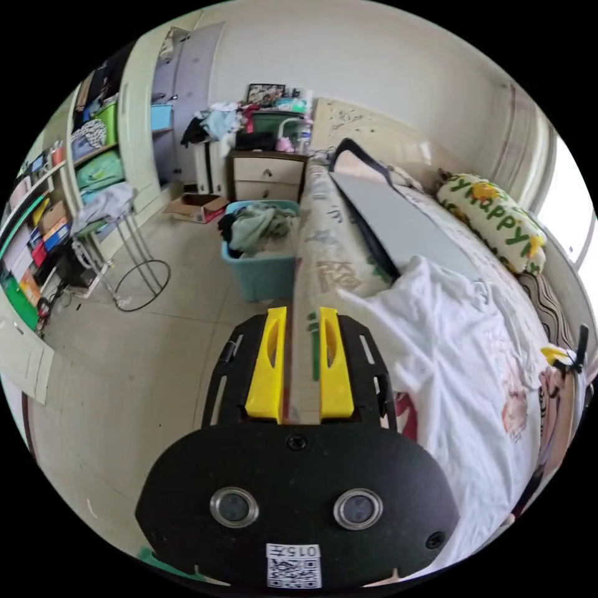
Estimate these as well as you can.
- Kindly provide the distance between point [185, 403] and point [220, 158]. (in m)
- 1.628 m
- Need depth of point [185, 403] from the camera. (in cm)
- 51.8 cm
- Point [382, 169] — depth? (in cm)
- 101.9 cm
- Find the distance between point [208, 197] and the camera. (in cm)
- 118.9 cm
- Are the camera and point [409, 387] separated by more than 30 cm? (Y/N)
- N
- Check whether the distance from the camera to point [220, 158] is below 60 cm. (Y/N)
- N
